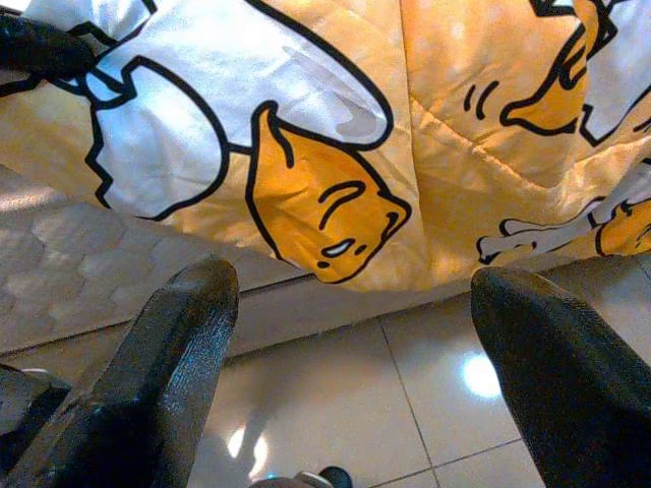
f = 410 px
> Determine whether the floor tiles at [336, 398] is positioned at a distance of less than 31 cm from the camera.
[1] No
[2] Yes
1
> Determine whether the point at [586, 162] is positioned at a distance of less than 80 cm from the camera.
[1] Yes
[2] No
1
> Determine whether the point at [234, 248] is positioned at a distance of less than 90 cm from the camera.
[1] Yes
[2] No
1
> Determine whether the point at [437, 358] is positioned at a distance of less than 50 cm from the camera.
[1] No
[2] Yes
1
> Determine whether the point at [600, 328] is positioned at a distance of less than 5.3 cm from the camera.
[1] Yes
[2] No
2
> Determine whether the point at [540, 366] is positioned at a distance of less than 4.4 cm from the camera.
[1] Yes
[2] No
2
